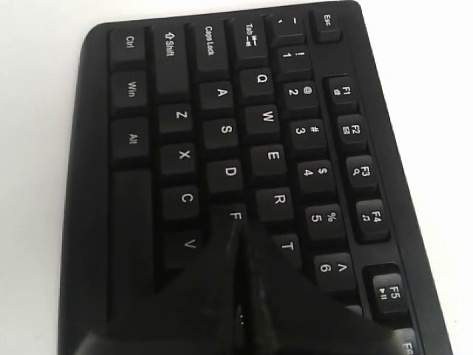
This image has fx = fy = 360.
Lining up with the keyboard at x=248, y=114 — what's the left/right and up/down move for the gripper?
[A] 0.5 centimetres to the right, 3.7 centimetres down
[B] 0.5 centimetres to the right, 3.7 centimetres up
B
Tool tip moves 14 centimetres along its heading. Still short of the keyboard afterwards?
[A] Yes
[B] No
B
